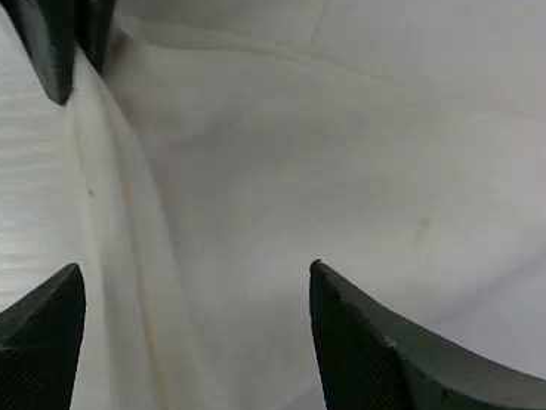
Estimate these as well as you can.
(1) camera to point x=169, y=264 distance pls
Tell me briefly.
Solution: Looks like 19.3 cm.
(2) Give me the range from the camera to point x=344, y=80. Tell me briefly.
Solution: Depth: 20.5 cm.
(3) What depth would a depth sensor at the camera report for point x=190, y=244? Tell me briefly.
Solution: Roughly 19.6 cm.
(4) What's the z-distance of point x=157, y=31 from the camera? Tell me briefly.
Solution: Depth: 18.8 cm.
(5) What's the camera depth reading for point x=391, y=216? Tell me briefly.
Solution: That's 21.3 cm.
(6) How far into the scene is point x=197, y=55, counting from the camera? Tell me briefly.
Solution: Looks like 19.2 cm.
